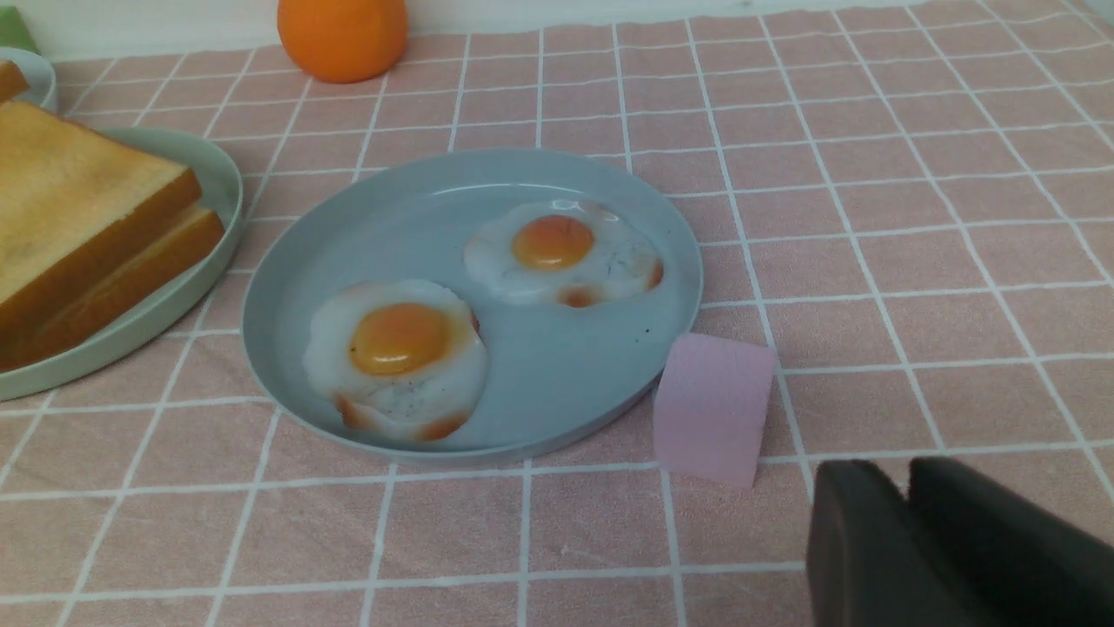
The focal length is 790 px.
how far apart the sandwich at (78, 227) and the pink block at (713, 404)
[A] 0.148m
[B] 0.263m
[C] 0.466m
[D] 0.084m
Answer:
[B]
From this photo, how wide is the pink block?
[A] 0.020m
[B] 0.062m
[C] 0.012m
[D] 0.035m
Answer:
[D]
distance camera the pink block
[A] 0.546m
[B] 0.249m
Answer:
[B]
